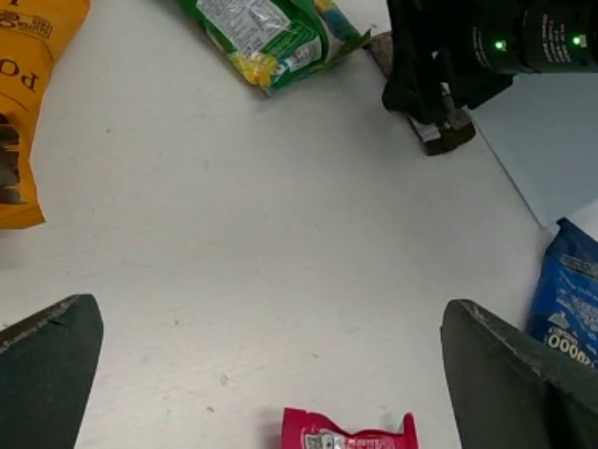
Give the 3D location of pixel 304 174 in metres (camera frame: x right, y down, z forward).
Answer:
(0.004, -0.038, 0.475)

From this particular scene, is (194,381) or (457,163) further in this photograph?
(457,163)

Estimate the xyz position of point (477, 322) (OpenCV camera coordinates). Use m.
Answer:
(0.035, 0.019, 0.123)

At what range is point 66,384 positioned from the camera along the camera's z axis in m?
0.13

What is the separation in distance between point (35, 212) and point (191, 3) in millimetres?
230

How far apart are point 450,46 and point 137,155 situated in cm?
23.1

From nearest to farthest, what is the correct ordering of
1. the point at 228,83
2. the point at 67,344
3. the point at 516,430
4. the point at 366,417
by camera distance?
1. the point at 516,430
2. the point at 67,344
3. the point at 366,417
4. the point at 228,83

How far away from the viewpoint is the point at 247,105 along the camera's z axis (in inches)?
18.94

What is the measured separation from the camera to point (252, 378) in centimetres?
38.3

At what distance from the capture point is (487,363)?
11.4 centimetres

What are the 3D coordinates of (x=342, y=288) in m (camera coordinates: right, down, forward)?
(0.031, 0.046, 0.443)

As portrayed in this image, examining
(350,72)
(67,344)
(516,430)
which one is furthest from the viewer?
(350,72)

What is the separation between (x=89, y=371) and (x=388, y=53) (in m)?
0.47

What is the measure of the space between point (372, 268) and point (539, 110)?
0.22m

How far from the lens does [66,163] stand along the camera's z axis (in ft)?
1.29

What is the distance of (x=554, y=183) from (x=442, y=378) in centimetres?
21.5

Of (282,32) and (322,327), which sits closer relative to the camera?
(322,327)

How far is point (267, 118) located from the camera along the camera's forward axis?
1.590 ft

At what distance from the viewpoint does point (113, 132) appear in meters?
0.42

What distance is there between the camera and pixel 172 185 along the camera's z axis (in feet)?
1.38

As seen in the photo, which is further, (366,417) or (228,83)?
(228,83)

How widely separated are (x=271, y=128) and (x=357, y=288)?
5.48 inches

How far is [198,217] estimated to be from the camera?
417 millimetres
